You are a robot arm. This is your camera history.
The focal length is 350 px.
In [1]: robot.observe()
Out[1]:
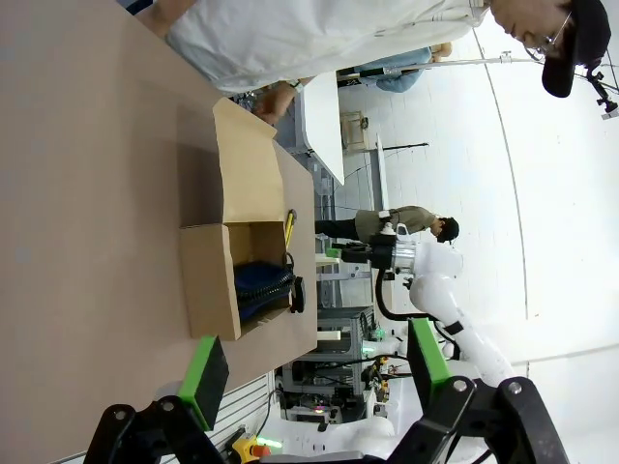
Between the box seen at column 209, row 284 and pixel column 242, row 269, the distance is 16.0cm.
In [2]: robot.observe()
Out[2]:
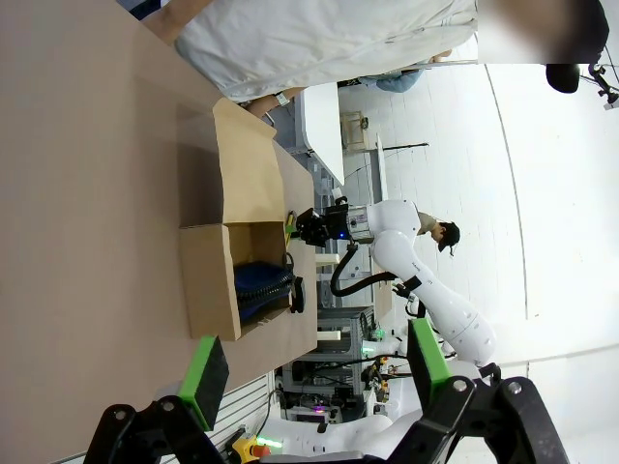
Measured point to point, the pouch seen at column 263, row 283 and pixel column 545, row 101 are 502.4cm apart.
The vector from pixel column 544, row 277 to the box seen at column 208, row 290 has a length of 447.1cm.
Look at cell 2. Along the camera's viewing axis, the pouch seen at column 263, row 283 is 58.5cm out.
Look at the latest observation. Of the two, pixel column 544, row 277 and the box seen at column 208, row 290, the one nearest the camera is the box seen at column 208, row 290.
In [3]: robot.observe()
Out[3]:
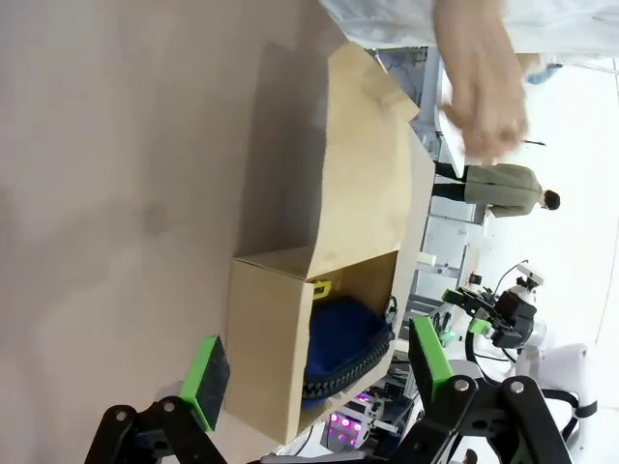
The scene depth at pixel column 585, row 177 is 319.1cm.
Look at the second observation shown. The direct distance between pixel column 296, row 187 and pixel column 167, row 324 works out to 66.0cm.
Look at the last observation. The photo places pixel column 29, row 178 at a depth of 15.6cm.
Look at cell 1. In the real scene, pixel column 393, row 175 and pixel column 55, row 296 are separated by 460.0cm, point to point.
